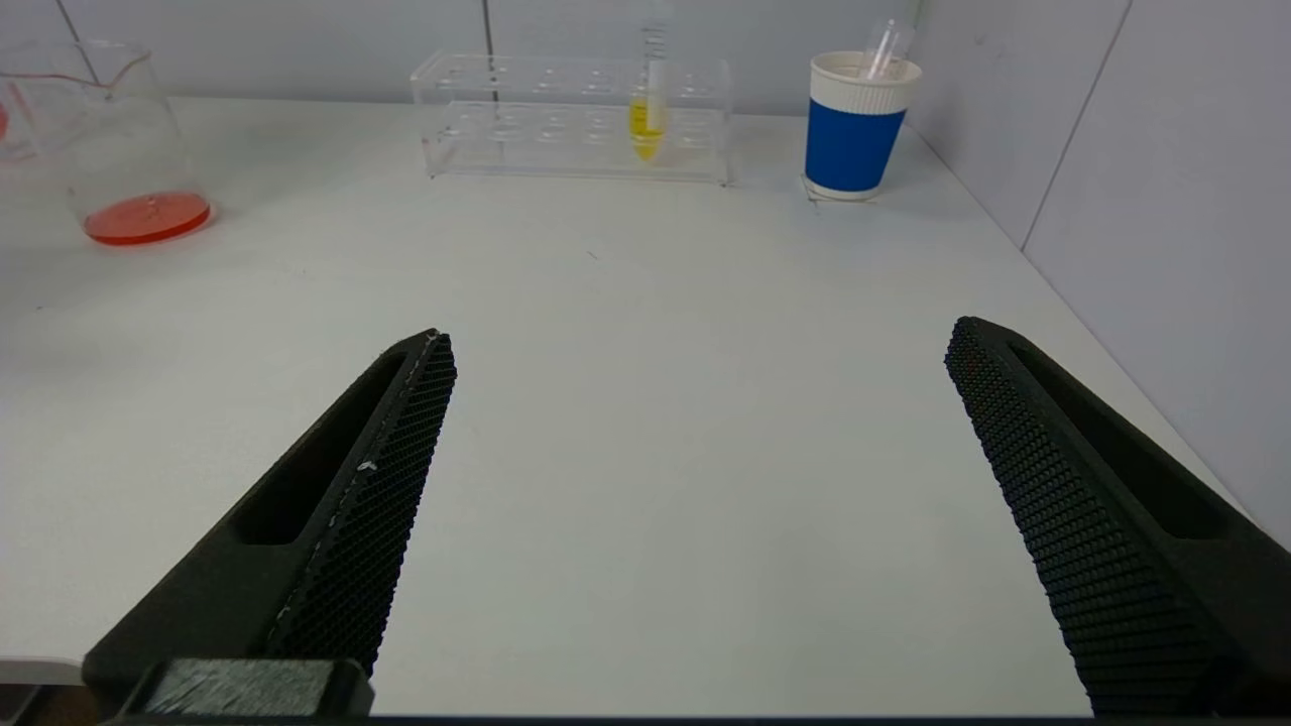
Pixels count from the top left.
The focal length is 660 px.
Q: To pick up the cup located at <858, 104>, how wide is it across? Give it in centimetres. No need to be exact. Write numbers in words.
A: six centimetres
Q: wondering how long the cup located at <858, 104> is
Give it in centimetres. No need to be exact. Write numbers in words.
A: eleven centimetres
